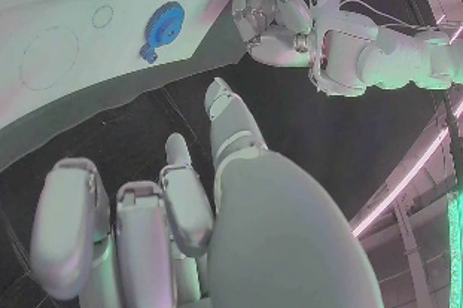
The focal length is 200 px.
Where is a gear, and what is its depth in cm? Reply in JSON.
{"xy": [164, 21], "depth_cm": 22.4}
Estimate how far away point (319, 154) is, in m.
1.12
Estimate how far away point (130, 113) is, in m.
0.80
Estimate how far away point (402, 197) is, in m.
2.21
